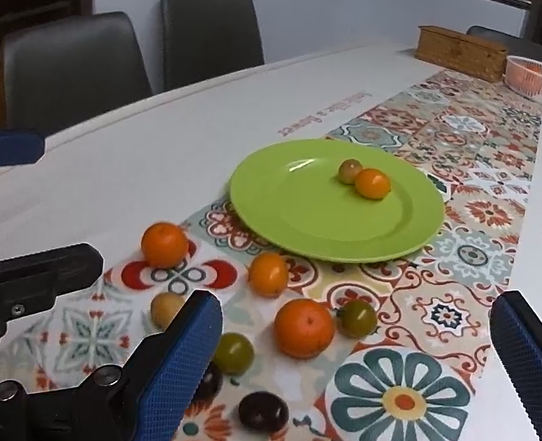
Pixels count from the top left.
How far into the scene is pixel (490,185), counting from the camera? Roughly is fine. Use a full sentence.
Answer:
Pixel (490,185) appears at a camera distance of 0.45 metres.
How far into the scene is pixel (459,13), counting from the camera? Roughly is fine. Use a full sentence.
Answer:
Pixel (459,13) appears at a camera distance of 1.60 metres.
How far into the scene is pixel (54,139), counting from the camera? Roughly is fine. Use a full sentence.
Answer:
Pixel (54,139) appears at a camera distance of 0.49 metres.
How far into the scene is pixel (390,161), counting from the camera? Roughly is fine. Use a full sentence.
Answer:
Pixel (390,161) appears at a camera distance of 0.45 metres.
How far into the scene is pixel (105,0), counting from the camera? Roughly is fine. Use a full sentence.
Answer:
Pixel (105,0) appears at a camera distance of 0.89 metres.
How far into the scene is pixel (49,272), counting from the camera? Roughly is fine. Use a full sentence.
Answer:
Pixel (49,272) appears at a camera distance of 0.12 metres.
